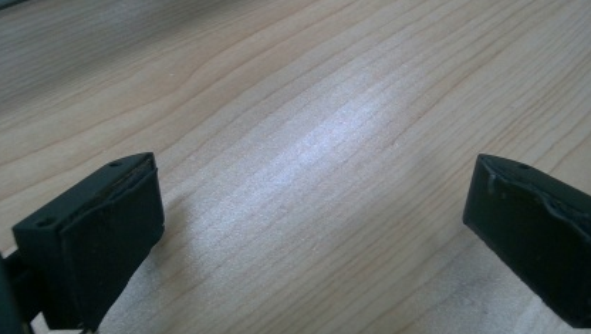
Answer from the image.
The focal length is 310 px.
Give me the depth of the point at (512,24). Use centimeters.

Its depth is about 15cm.

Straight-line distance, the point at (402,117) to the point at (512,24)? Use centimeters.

The distance is about 9cm.

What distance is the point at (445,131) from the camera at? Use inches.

About 5in from the camera.

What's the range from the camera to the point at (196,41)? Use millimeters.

Maybe 136mm.

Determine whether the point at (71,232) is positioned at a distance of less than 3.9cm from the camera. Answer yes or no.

no

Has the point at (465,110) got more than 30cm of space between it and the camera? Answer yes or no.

no

